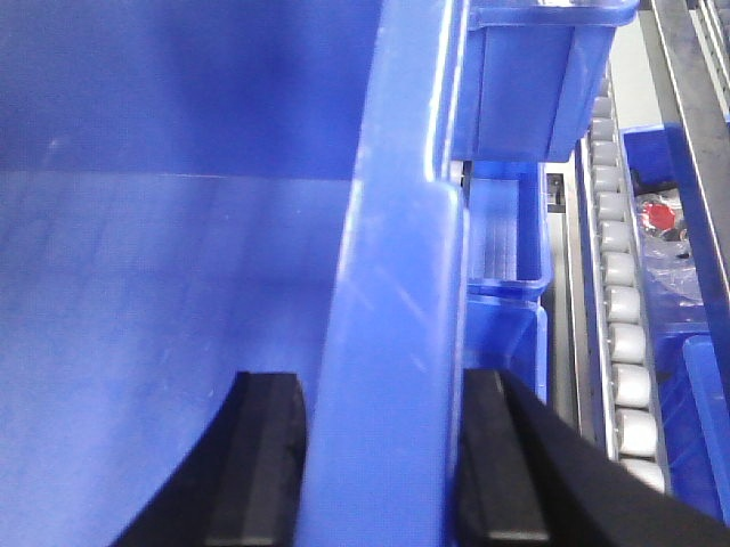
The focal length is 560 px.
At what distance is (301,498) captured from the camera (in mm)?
83

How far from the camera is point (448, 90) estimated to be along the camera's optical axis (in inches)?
5.00

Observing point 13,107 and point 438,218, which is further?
point 13,107

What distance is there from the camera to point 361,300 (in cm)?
9.7

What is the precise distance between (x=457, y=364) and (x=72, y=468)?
0.744ft

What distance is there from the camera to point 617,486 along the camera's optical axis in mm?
75

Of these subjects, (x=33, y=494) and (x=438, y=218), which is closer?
(x=438, y=218)

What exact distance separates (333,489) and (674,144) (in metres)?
0.514

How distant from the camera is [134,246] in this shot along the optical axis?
1.003 feet

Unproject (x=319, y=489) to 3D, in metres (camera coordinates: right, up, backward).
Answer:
(-0.007, -0.034, -0.082)

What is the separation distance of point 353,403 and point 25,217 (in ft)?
1.006

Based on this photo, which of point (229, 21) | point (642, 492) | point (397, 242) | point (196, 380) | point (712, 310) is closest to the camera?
point (642, 492)

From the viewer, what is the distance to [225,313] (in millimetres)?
285

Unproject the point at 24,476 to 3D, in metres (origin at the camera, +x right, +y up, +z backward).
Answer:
(-0.156, -0.102, -0.259)

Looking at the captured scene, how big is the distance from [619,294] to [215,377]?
362mm

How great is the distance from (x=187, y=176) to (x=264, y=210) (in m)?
0.052

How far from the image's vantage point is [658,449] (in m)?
0.416

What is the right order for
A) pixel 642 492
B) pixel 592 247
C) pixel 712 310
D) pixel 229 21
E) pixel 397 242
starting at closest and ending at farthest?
1. pixel 642 492
2. pixel 397 242
3. pixel 229 21
4. pixel 712 310
5. pixel 592 247

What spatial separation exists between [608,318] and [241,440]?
0.443m

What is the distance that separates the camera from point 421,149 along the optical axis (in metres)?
0.113

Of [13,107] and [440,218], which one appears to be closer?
[440,218]

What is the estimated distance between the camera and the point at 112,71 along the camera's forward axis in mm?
261

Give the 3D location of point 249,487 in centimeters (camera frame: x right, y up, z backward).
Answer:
(-1.6, -3.3, -8.0)
